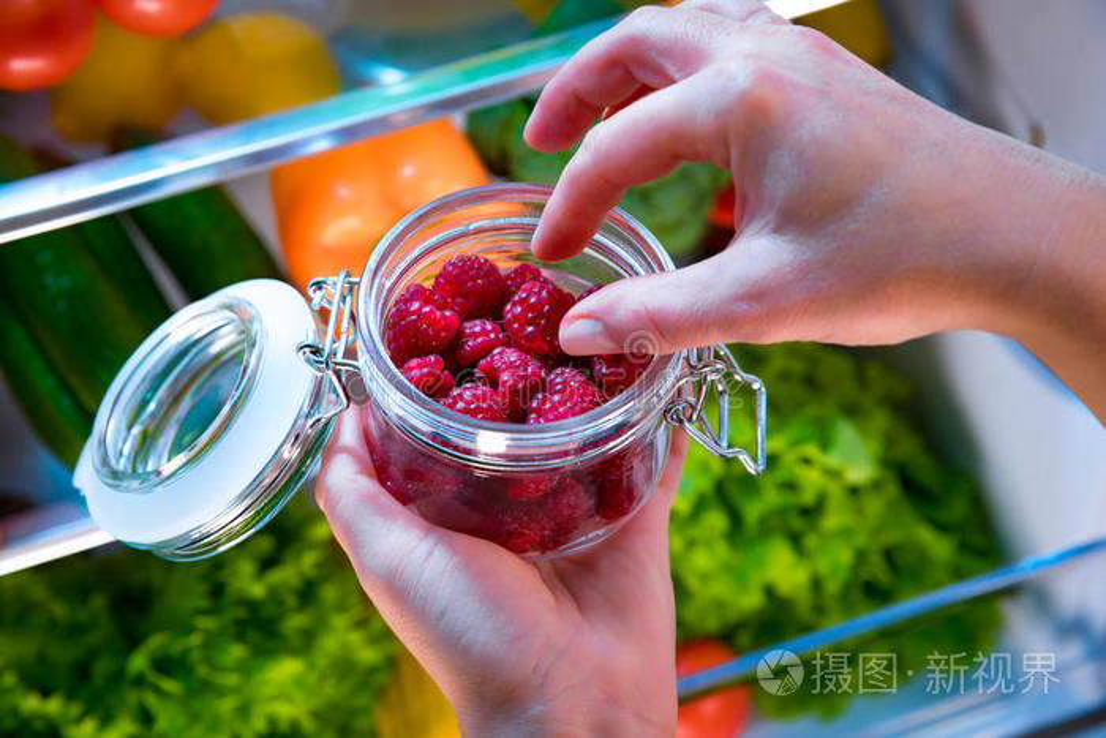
In this photo, does the glass jar lie less than 20 cm from the point the shot was taken from? True or false?
=> false
How far off is the pile of raspberries from whoever took this picture? Roughly is fine.
=> 37 cm
Give me the range from the camera to the white rubber seal. Roughly is fine.
=> 37 cm
Based on this photo, what's the distance between the jar glass lid at <207, 425> and the orange bell pepper at <364, 195>? Roughly is fine.
=> 14 cm
What's the distance to the orange bell pepper at <364, 195> from the camera position? Roughly is fine.
=> 52 cm
